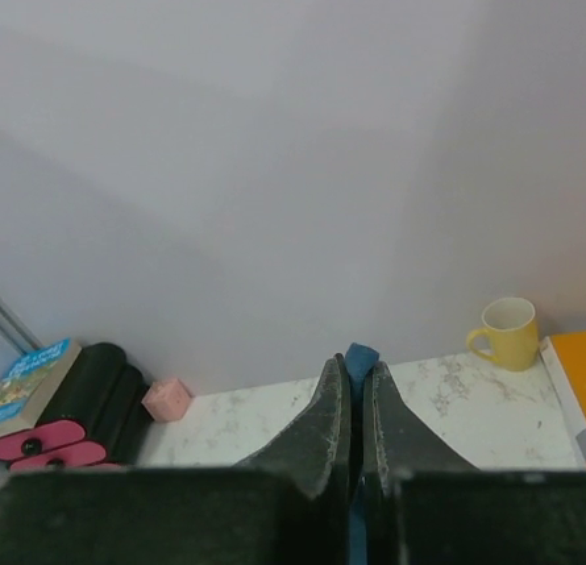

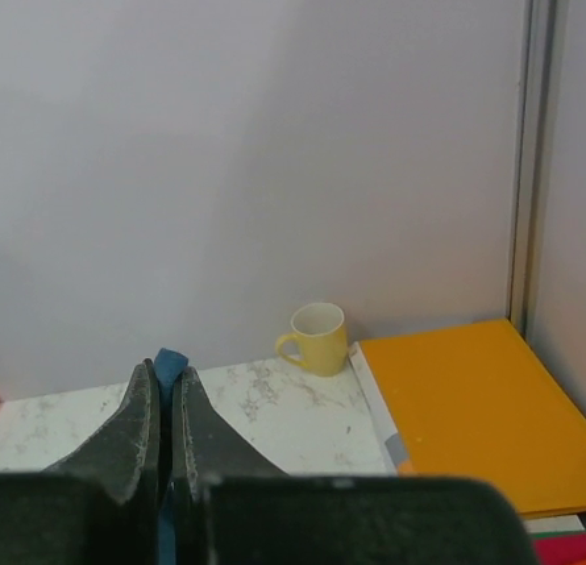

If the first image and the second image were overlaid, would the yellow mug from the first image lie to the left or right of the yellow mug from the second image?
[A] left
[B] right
[B] right
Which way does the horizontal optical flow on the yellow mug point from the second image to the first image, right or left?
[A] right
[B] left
[A] right
